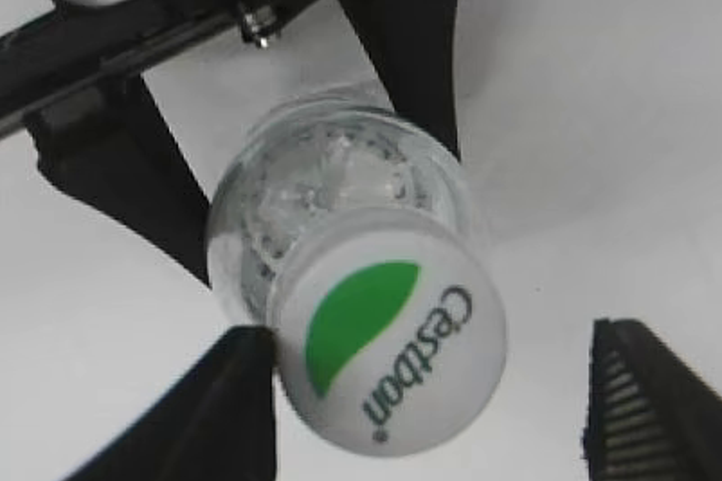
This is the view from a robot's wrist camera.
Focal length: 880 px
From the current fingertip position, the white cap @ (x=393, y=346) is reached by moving 1 centimeter to the left, 1 centimeter up and 1 centimeter back.
